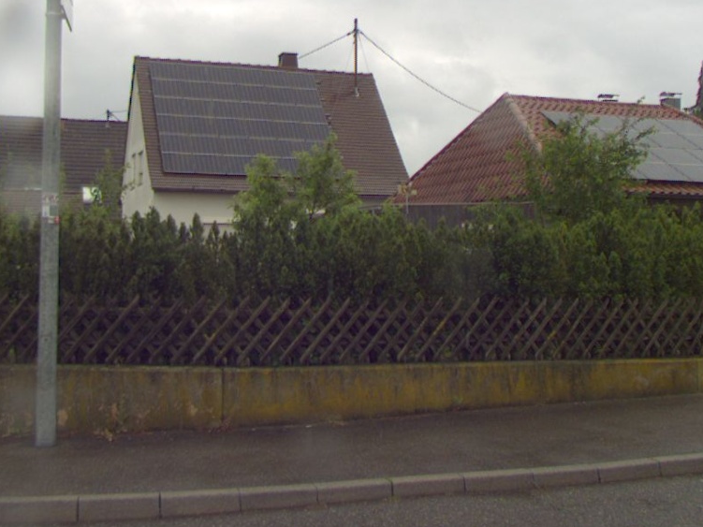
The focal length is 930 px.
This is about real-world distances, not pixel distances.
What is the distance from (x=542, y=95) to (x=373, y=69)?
14433mm

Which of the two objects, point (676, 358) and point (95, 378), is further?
point (676, 358)

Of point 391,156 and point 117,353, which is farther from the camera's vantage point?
point 391,156

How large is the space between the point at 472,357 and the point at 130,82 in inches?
1064

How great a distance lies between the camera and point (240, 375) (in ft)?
25.5

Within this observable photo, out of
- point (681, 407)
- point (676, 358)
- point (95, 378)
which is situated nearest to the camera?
point (95, 378)

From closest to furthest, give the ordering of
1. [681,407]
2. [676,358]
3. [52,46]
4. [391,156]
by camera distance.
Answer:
[52,46]
[681,407]
[676,358]
[391,156]

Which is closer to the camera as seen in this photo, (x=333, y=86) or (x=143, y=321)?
(x=143, y=321)

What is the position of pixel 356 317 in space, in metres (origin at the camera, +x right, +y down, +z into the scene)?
(0.03, 0.46, 8.29)

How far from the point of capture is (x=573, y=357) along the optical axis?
9.27 meters

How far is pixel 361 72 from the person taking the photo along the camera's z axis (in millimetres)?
36147

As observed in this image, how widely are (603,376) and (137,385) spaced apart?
14.8ft

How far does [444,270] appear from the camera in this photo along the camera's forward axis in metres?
8.97

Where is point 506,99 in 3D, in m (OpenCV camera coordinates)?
(3.64, -3.77, 22.66)

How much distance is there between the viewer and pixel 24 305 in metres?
7.58

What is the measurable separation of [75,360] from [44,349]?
728 mm

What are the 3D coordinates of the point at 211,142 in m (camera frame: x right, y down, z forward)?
(-4.77, -3.93, 31.06)

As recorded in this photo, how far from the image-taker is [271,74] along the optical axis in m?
34.2

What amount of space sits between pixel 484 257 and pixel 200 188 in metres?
21.7

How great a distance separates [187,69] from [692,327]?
25926 millimetres

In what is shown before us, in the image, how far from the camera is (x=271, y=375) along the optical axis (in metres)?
7.90

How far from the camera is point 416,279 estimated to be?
9.09m

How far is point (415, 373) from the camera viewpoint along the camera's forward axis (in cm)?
846
